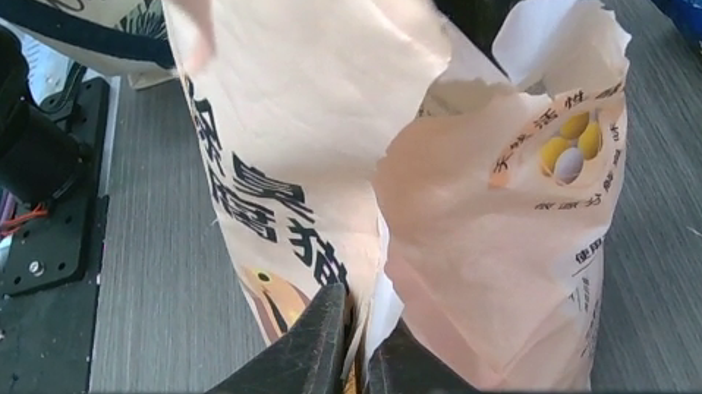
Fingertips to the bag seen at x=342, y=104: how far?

approximately 6.2 centimeters

